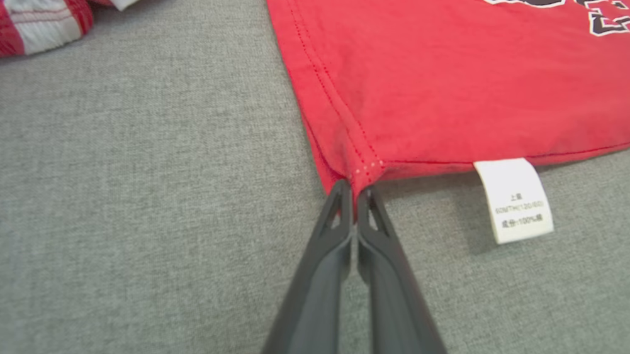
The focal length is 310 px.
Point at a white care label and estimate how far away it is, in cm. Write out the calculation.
Pixel: (513, 199)
Endpoints: (504, 159), (527, 238)
Span in pixels = √((527 - 504)² + (238 - 159)²) = 82 px
True span ≈ 3.1 cm
Depth = focal length · true span / span in pixels = 310 · 3.1 / 82 = 11.7 cm
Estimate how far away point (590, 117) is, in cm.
15.8
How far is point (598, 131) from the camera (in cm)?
15.7
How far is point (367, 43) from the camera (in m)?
0.164
